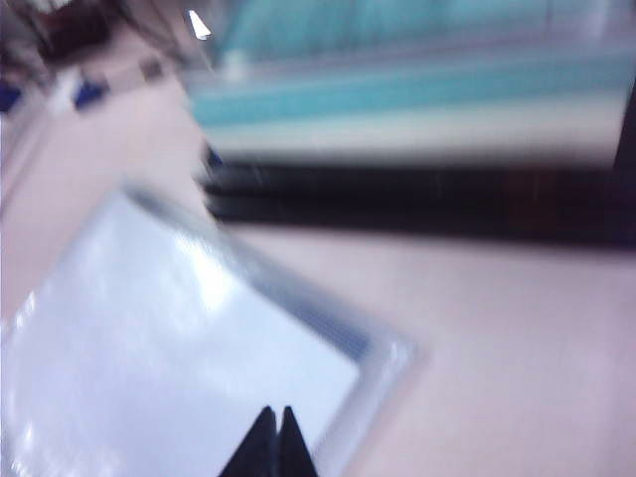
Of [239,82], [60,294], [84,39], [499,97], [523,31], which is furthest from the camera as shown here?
[84,39]

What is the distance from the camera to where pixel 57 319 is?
39.7 centimetres

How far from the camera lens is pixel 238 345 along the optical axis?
311 mm

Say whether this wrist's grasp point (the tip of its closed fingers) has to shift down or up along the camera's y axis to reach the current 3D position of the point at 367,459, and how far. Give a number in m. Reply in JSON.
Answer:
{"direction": "down", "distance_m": 0.083}

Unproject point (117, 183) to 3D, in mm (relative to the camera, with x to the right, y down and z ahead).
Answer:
(-205, -53, 451)

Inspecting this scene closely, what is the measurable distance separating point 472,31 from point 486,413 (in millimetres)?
192

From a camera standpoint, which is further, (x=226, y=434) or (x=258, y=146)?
(x=258, y=146)

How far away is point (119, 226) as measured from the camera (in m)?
0.420

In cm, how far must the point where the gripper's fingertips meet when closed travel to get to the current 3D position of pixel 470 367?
17.7

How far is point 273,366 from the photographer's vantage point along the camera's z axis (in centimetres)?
29.2

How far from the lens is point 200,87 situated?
297 millimetres

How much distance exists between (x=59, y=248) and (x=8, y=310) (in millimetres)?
74

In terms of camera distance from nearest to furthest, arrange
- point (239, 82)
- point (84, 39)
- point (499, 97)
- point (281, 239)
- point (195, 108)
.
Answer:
1. point (499, 97)
2. point (239, 82)
3. point (195, 108)
4. point (281, 239)
5. point (84, 39)

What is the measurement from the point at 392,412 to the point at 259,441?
186mm

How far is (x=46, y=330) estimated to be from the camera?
0.397 m

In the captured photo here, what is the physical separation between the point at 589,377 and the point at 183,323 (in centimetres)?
26.2

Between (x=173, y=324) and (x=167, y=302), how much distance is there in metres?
0.021

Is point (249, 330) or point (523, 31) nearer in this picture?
point (523, 31)

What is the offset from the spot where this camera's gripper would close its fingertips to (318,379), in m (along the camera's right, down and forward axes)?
(0.006, 0.050, 0.181)

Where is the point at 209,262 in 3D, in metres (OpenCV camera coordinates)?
(-0.090, 0.020, 0.355)

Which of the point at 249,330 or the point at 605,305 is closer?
the point at 605,305

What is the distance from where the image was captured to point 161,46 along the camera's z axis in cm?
53.3

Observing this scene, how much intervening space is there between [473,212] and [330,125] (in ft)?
0.330

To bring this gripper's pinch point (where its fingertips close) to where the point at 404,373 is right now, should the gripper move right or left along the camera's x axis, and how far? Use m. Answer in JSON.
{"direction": "right", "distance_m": 0.055}

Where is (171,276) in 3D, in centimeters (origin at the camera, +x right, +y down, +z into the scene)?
(-12.2, 3.2, 36.4)

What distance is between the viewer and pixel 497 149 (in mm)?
245

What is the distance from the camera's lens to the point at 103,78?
552 millimetres
